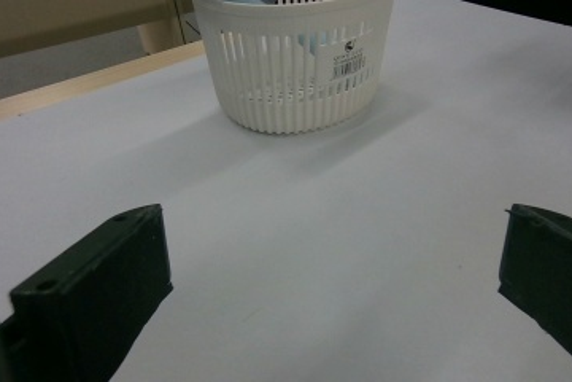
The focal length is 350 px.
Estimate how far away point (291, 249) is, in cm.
20.8
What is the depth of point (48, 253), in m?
0.203
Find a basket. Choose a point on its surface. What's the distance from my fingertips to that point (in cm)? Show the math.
Where the fingertips would meet: pixel (336, 214), depth ≈ 11.4 cm
Basket: pixel (291, 64), depth ≈ 24.3 cm
Forward = object depth − fingertip depth = 24.3 − 11.4 = 12.9 cm
Right of the fingertips ≈ -2.0 cm
Down from the fingertips ≈ -9.7 cm
Straight-line distance = √(forward² + right² + down²) = √(12.9² + (-2.0)² + (-9.7)²) = 16.3 cm
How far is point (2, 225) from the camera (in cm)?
22.0
